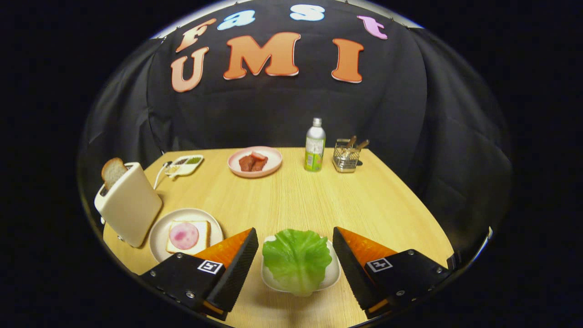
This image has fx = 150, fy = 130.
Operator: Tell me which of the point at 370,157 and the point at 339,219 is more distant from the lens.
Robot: the point at 370,157
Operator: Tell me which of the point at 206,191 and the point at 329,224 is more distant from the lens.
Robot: the point at 206,191
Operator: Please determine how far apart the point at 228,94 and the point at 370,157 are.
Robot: ~0.790 metres
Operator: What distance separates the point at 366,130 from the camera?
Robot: ~0.700 metres
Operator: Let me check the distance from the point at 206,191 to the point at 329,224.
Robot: ~0.373 metres
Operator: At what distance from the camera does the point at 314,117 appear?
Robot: ~0.683 metres
